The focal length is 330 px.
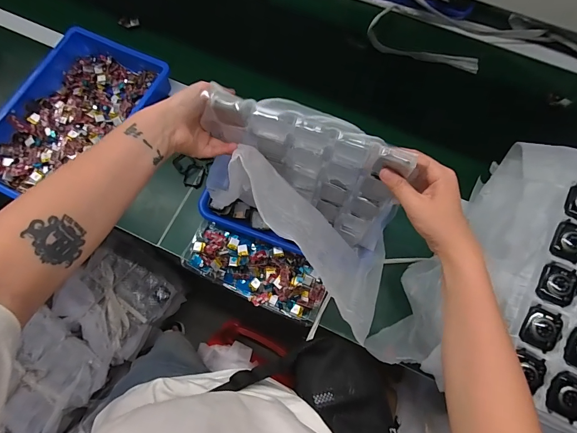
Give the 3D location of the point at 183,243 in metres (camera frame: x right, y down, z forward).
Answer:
(-0.201, 0.052, 0.625)

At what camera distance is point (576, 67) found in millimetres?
682

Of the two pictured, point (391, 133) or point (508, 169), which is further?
point (391, 133)

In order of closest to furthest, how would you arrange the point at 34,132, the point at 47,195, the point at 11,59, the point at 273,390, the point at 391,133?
the point at 47,195 → the point at 273,390 → the point at 34,132 → the point at 11,59 → the point at 391,133

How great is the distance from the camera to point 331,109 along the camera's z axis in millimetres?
1060

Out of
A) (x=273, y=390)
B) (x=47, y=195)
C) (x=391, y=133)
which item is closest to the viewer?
(x=47, y=195)

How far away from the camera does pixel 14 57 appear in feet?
2.562

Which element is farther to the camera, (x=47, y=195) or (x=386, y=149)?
(x=386, y=149)

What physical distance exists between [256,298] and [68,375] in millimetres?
867

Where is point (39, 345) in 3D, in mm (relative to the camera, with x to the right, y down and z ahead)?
(-810, 419, 1062)

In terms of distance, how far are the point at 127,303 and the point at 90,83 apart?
0.682m

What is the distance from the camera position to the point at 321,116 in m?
0.345

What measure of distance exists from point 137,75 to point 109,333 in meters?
0.792

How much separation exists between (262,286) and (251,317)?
0.819 metres

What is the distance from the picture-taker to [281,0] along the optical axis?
896 mm

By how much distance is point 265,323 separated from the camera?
1.342 meters

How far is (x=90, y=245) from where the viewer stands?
289 millimetres

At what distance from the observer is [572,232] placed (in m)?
0.374

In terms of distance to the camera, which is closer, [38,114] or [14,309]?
[14,309]

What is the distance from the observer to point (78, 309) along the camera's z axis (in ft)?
3.781

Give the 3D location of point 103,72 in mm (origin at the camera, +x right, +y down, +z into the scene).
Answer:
(-396, -310, 701)

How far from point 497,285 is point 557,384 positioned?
0.371ft

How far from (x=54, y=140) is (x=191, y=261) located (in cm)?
38.4
